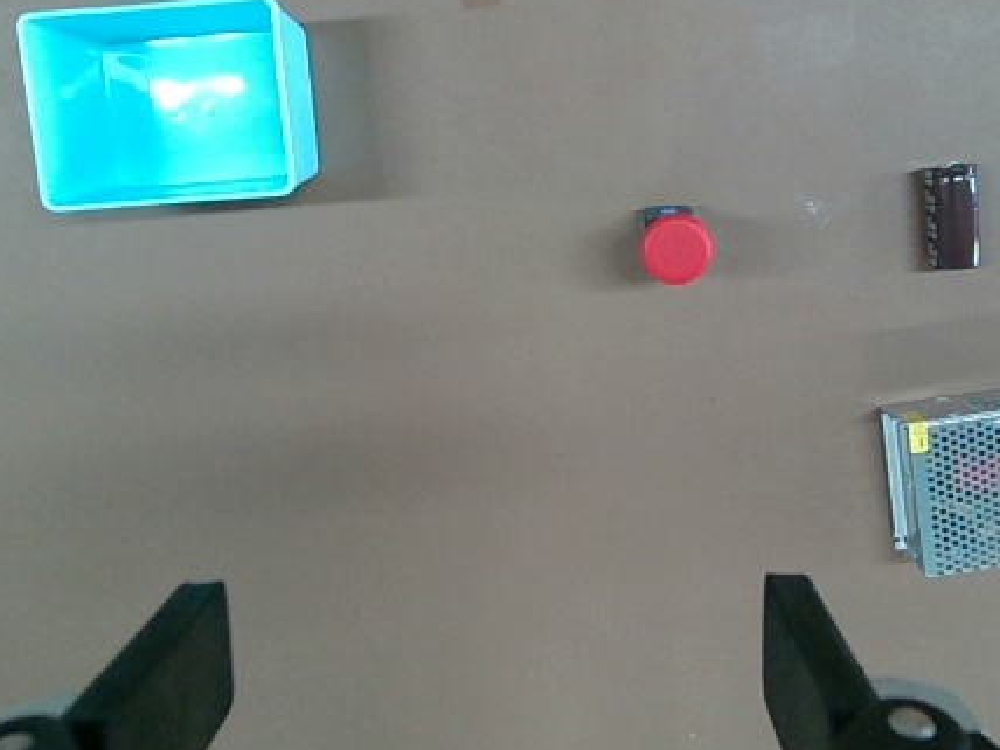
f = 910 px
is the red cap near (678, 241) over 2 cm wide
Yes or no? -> yes
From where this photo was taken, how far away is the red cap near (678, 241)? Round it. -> about 49 cm
